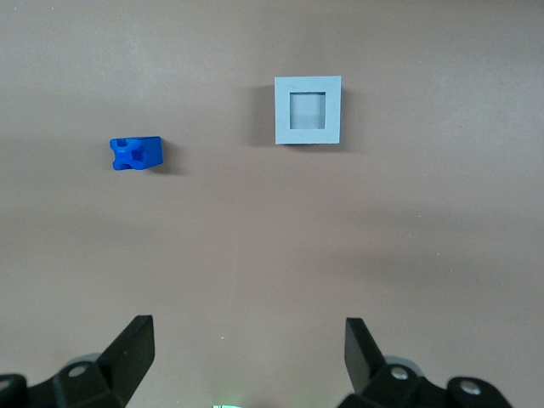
Pixel 167,386 — depth? Tell me briefly. -> About 66.2 centimetres from the camera.
Give the depth of pixel 478,252 relative to the camera. Tell me briefly. -> It's about 57.8 centimetres away.
What is the depth value of pixel 406,385? Tell me briefly. -> It's 9.0 centimetres away.
Estimate depth: pixel 65,25. Tell me briefly. -> 50.6 centimetres.
Find the depth of pixel 479,306. Tell me briefly. -> About 60.2 centimetres.
Please give distance of pixel 326,252 from pixel 478,252. Tell me briefly. -> That's roughly 26.9 centimetres.
What depth would a depth sensor at the camera report for pixel 341,183? Tell me briefly. -> The depth is 55.5 centimetres.
Depth to pixel 326,252, please. Tell me briefly. -> About 58.5 centimetres from the camera.
